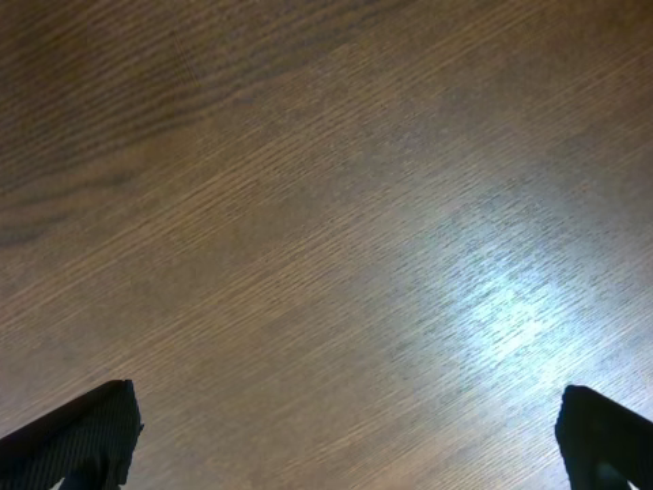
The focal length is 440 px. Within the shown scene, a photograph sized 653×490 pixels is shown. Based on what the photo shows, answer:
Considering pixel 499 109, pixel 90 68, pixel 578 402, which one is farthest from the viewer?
pixel 499 109

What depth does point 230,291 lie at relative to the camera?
229 mm

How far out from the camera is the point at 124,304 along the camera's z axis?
0.740ft

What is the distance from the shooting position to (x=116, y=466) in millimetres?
89

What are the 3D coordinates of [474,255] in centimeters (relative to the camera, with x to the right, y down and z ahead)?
(8.1, 0.6, 23.8)

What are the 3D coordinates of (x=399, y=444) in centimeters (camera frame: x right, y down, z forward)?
(4.4, 12.0, 26.5)

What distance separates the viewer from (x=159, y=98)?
7.98 inches

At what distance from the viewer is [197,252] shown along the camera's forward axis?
22.2 centimetres

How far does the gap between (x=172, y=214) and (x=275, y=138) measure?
0.06m

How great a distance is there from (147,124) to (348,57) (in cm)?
9.8

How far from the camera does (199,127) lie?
8.17 inches

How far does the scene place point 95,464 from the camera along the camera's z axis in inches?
3.30

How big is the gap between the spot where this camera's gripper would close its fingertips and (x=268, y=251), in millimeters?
139

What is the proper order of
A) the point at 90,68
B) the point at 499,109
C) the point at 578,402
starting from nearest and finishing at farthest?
the point at 578,402 < the point at 90,68 < the point at 499,109

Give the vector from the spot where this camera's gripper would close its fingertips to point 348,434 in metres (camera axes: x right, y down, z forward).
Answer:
(0.010, 0.077, 0.165)

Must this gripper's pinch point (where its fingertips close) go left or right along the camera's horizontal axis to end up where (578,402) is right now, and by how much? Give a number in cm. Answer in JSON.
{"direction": "right", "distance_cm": 4.7}

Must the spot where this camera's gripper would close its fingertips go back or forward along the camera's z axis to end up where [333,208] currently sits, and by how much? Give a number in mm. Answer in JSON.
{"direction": "forward", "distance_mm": 129}

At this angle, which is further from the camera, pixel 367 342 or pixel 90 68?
pixel 367 342

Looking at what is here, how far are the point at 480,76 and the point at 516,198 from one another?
66 mm

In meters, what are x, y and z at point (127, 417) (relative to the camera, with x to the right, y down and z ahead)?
(-0.042, 0.036, 0.093)

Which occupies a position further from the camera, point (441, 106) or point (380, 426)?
point (380, 426)

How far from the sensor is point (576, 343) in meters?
0.26

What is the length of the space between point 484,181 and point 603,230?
7.9 cm

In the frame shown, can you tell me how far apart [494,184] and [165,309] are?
0.599 ft

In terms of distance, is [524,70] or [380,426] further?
[380,426]

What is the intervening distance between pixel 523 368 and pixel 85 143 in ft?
0.87

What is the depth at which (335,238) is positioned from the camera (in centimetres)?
22.8
